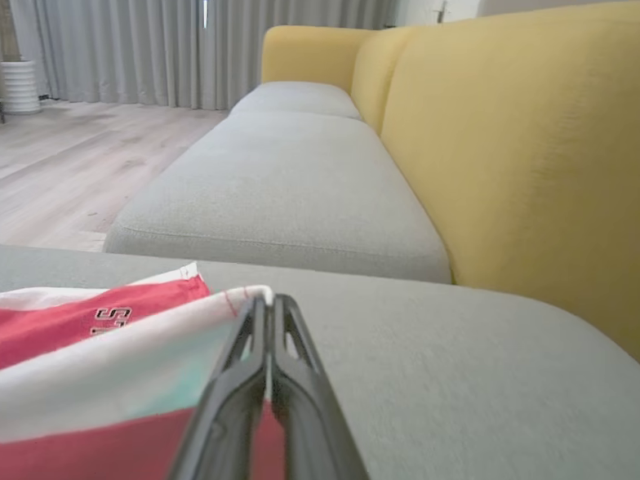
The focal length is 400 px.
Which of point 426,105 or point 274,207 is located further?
point 426,105

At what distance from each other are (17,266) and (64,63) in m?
3.91

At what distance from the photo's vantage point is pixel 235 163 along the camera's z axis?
2.700ft

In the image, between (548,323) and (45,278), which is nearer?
(45,278)

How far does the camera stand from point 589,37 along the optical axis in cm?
51.2

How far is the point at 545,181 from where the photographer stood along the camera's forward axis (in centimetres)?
53.9

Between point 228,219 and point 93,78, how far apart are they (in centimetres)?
368.0

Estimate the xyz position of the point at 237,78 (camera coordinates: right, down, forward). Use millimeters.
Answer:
(-721, -1389, 3525)

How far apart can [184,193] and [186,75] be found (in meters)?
3.27

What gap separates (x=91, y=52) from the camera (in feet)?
11.07

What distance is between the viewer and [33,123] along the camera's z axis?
2612mm

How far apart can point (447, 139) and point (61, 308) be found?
73.4 cm

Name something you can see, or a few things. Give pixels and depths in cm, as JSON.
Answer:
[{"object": "plump yellow backrest", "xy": [556, 154], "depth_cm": 52.6}]

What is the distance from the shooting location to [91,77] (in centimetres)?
344.7

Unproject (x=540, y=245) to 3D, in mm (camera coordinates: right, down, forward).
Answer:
(285, 9, 564)

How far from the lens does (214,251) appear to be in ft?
1.93

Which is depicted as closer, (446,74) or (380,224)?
(380,224)

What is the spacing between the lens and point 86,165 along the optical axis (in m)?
1.88
